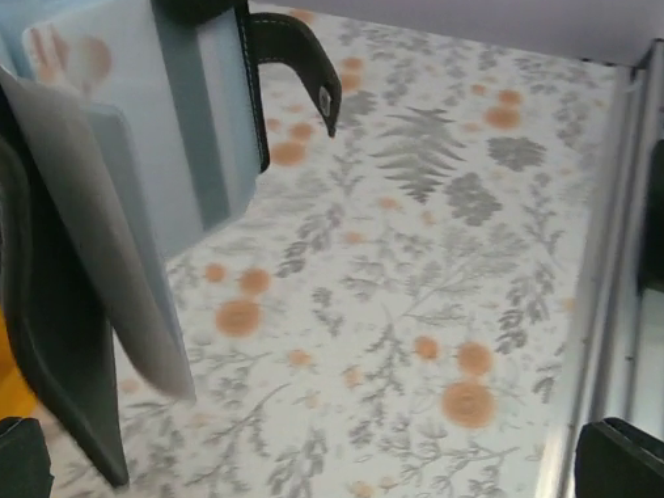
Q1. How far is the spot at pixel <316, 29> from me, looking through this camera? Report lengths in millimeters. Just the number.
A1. 791

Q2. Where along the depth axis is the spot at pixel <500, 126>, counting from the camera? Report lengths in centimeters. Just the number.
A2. 65.2

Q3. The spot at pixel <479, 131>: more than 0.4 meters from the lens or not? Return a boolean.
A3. True

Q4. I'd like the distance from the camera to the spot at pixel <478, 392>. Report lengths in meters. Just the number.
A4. 0.452

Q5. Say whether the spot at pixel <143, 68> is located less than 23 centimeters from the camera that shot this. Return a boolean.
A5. True

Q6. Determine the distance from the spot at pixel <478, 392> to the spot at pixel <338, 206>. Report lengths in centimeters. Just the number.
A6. 22.8

